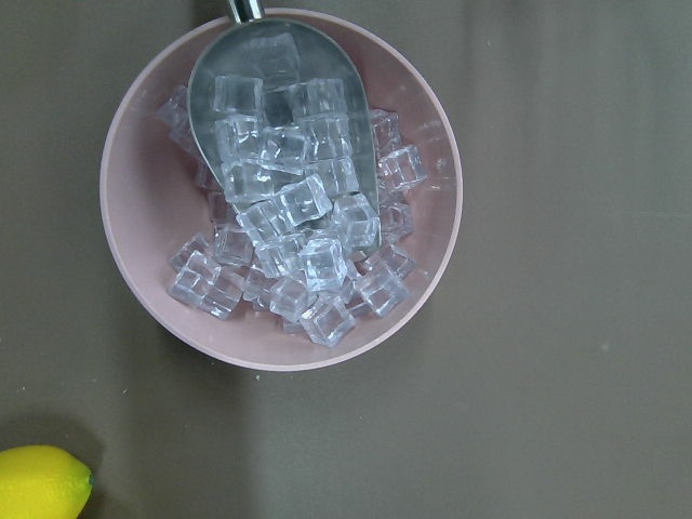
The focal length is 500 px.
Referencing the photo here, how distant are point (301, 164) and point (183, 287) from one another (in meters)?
0.104

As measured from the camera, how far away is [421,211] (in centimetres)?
33.2

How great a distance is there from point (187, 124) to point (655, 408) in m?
0.406

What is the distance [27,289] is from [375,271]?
10.14 inches

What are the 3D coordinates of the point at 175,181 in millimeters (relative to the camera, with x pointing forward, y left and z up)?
(333, 114, 51)

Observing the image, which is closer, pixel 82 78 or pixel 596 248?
pixel 82 78

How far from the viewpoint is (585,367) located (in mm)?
390

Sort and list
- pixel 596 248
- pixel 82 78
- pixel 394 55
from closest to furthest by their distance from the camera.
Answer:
1. pixel 394 55
2. pixel 82 78
3. pixel 596 248

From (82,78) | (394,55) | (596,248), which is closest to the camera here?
(394,55)

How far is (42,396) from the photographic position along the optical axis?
368 millimetres

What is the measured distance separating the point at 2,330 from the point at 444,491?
35.3 cm

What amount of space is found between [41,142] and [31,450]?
8.61 inches

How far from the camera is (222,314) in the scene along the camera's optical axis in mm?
315

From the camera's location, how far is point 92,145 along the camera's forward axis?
36.3 cm

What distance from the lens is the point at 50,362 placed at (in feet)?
1.206

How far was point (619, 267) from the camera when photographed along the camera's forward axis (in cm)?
38.8

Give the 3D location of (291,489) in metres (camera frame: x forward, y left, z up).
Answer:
(0.381, 0.043, -0.177)

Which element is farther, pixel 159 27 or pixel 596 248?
pixel 596 248

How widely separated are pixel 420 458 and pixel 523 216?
0.665ft

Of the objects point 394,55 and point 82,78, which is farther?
point 82,78

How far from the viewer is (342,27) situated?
0.277 meters

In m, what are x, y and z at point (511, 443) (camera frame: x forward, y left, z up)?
(0.389, -0.128, -0.145)

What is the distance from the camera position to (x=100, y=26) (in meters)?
0.360
